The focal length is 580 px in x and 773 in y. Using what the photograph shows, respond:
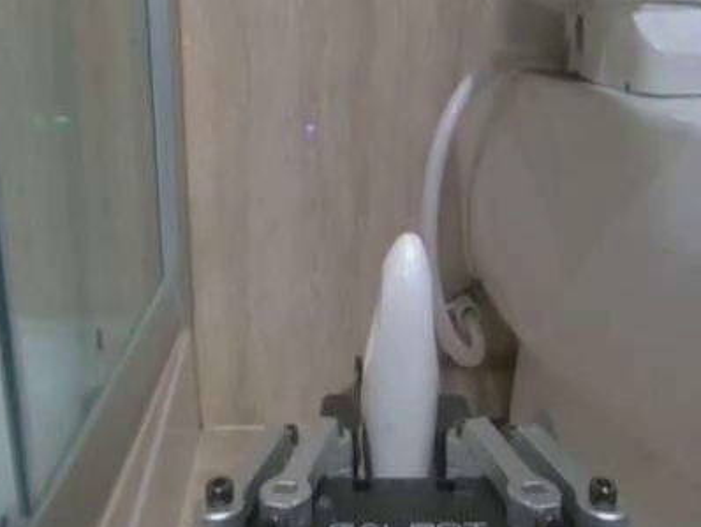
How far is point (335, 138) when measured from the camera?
713mm

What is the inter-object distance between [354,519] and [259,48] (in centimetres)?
59.9

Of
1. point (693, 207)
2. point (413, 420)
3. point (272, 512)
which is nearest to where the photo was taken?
point (272, 512)

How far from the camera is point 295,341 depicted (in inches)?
30.18

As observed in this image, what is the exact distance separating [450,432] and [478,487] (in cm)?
2.9

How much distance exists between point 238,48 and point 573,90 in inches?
15.56

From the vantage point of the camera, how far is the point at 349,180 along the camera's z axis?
72.7 centimetres

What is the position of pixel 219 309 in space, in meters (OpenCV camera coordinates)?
(-0.163, 0.042, 0.718)

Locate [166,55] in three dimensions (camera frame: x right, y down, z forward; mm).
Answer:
(-205, -174, 636)

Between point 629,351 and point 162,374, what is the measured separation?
0.51 meters

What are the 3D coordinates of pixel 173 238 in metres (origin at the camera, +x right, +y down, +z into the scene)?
(-0.204, -0.022, 0.665)

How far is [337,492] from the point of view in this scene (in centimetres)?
13.4

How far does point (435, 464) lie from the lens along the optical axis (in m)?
0.17

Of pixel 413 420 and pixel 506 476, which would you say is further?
pixel 413 420

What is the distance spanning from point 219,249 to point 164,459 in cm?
19.4

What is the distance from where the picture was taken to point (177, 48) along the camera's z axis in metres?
0.65

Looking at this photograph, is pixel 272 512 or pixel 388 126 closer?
pixel 272 512

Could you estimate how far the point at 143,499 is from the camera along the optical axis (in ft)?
1.84

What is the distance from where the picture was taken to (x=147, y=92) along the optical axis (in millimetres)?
621

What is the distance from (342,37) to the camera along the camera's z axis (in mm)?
685

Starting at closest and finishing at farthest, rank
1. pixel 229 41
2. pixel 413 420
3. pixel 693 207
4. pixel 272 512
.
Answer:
1. pixel 272 512
2. pixel 413 420
3. pixel 693 207
4. pixel 229 41
